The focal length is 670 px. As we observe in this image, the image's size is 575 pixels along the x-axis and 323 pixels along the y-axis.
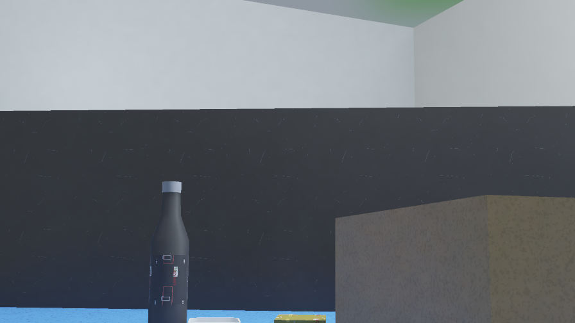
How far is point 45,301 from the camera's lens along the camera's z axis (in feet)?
4.746

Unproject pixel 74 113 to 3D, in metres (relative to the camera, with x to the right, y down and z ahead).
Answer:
(-0.477, -0.107, 1.501)

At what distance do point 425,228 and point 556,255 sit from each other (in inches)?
5.50

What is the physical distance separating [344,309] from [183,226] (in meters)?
0.300

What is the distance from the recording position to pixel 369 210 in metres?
1.422

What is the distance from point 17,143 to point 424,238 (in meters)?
1.102

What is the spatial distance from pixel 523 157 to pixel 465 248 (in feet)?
2.836

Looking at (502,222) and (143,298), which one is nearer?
(502,222)

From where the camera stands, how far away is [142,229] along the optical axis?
4.767ft

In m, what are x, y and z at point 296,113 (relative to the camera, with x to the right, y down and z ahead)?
(0.019, -0.106, 1.464)

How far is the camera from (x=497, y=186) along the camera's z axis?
1410mm

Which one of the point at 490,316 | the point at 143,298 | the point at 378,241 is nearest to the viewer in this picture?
the point at 490,316

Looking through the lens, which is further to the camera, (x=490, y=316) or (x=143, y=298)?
(x=143, y=298)

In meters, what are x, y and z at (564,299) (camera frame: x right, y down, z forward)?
(0.247, 0.123, 0.597)

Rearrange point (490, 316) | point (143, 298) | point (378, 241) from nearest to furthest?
point (490, 316) → point (378, 241) → point (143, 298)

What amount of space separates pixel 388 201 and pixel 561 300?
827 mm

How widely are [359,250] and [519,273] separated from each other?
30.9 centimetres

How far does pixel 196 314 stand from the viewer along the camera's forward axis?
4.315 ft

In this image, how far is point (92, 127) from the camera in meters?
1.494

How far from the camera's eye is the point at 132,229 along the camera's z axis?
57.27 inches

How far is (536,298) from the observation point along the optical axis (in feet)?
1.936

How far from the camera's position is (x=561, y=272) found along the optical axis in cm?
60.0
